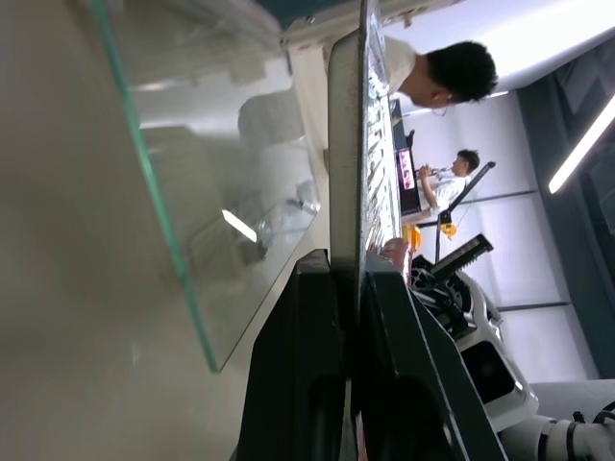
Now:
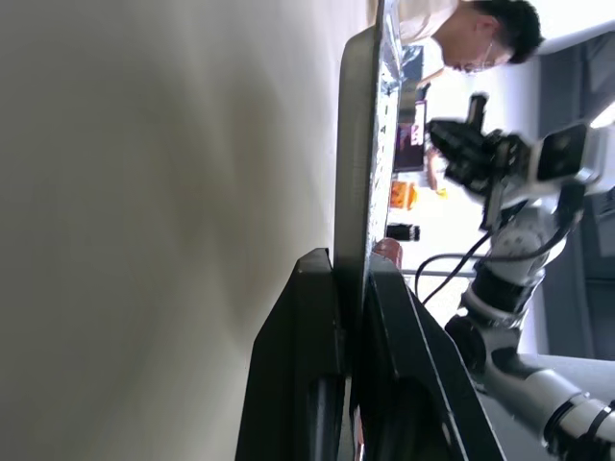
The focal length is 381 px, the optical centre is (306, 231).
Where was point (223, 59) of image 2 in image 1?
[179, 138]
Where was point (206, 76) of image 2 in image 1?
[167, 150]
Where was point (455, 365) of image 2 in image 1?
on the gripper
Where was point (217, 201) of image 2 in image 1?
[182, 229]
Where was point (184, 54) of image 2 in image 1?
[149, 139]
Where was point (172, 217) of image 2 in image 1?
[149, 238]
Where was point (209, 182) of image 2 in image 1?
[174, 217]
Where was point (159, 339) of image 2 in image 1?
[145, 316]
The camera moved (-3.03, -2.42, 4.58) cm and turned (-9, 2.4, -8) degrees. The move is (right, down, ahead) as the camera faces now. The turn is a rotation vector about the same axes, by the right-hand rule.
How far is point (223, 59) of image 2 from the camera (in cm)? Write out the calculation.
In image 1: (179, 138)
Lens distortion: small
With the camera's turn undone = (179, 138) rotated by (9, -2.4, 8) degrees = (173, 50)
Parallax in x = 173 - 223 = -50 px
Pixels from centre = 173 - 306 = -133 px
Depth = (focal length * move right - pixels from centre * move ahead) / parallax = (381 * (-3.03) - (-133) * 4.58) / (-50) = (-1154.43 - (-609.14)) / (-50) = -545.29 / (-50) = 10.9 cm
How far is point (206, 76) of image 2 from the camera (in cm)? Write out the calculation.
In image 1: (167, 150)
Lens distortion: small
With the camera's turn undone = (167, 150) rotated by (9, -2.4, 8) degrees = (159, 61)
Parallax in x = 159 - 206 = -47 px
Pixels from centre = 159 - 306 = -147 px
Depth = (focal length * move right - pixels from centre * move ahead) / parallax = (381 * (-3.03) - (-147) * 4.58) / (-47) = (-1154.43 - (-673.26)) / (-47) = -481.17 / (-47) = 10.2 cm
